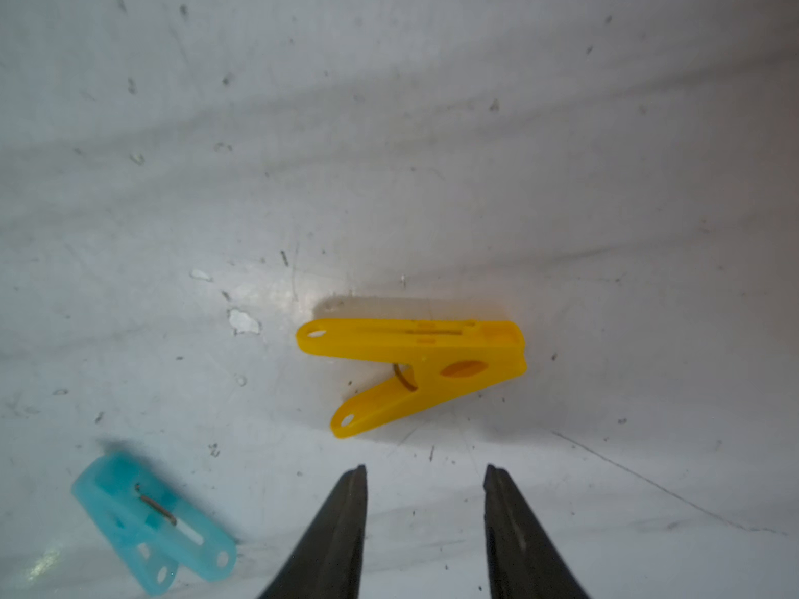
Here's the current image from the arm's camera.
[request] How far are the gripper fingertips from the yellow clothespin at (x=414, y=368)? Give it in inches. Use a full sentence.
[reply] The separation between the fingertips and the yellow clothespin at (x=414, y=368) measures 1.3 in.
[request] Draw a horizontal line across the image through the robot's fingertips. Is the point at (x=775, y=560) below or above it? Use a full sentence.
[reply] The point at (x=775, y=560) appears below the robot's fingertips in the image.
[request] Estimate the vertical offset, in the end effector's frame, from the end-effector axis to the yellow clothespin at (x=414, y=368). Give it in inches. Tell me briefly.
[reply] Shift 1.3 in up.
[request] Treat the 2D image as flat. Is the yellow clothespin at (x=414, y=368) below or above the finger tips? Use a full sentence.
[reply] In the 2D image, the yellow clothespin at (x=414, y=368) is above the finger tips.
